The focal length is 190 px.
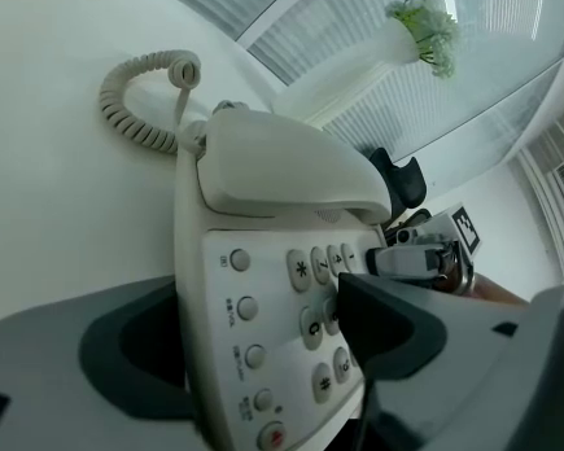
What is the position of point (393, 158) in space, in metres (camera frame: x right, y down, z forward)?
(0.641, -0.357, 0.988)

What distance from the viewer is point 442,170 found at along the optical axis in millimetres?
1365

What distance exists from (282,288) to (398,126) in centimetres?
90.6

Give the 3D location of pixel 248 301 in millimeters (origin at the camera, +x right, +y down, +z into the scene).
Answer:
(-17, 39, 98)

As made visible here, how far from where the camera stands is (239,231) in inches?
3.99

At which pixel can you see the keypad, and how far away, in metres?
[302, 285], 0.117 metres

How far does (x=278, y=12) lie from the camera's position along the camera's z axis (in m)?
0.235

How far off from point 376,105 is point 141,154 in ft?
2.403

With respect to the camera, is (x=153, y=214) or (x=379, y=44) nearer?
(x=153, y=214)

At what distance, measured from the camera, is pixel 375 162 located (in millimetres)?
842

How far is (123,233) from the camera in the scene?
89mm

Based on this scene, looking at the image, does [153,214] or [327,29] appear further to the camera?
[327,29]

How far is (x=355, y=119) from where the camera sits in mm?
622

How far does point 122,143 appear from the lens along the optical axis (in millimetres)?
95

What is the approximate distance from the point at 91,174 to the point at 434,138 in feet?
4.317

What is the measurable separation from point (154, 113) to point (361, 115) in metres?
0.696

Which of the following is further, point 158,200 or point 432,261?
point 432,261

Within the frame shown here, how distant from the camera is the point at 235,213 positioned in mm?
99
